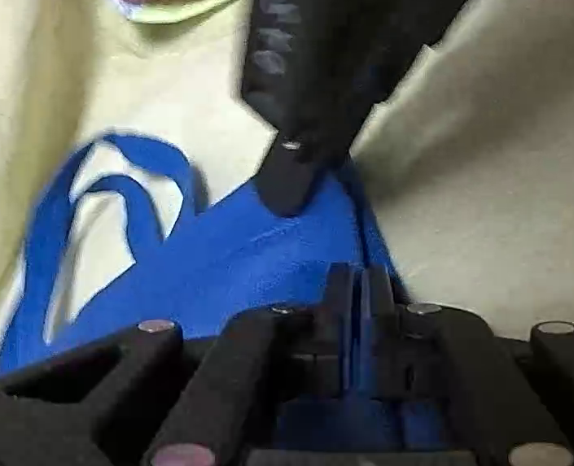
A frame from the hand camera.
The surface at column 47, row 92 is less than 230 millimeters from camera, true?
No.
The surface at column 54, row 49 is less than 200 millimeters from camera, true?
No.
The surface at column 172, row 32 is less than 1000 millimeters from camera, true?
Yes.
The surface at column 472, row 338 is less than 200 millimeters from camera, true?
Yes.
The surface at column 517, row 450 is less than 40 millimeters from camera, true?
No.
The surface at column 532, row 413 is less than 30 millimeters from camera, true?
No.
